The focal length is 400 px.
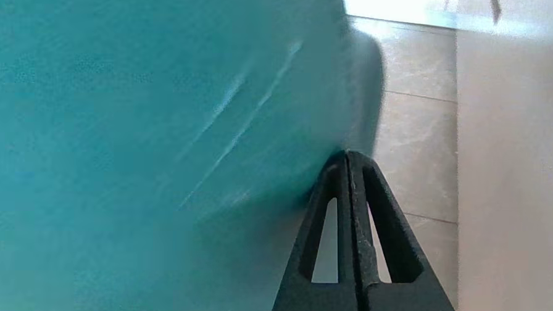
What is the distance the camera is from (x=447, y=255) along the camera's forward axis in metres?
0.921

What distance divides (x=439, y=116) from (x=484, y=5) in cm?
39.6

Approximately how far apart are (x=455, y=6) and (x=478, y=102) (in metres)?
1.072

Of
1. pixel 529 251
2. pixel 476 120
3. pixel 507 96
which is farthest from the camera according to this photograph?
pixel 476 120

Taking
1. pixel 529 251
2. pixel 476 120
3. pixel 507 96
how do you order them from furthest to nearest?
1. pixel 476 120
2. pixel 507 96
3. pixel 529 251

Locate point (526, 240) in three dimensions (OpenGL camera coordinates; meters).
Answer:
(0.310, -0.106, -0.461)

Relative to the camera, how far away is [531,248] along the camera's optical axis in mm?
438

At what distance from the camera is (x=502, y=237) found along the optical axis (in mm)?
553

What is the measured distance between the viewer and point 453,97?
1462 mm

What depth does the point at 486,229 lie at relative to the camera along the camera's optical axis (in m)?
0.644

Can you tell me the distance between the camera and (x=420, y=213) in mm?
1031

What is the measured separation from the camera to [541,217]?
0.431m

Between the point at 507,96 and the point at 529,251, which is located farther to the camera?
the point at 507,96

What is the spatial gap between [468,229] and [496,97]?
27.8cm

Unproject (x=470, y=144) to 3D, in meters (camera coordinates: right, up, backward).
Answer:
(0.479, 0.029, -0.942)

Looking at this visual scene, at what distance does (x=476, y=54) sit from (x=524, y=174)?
2.387 feet

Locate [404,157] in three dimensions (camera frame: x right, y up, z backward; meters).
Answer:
(0.402, -0.007, -1.216)

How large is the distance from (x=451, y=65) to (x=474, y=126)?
2.700ft

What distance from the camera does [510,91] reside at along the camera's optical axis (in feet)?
2.259

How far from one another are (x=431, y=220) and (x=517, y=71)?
1.527ft

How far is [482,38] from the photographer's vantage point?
1.065m

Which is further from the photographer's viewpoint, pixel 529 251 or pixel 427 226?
pixel 427 226
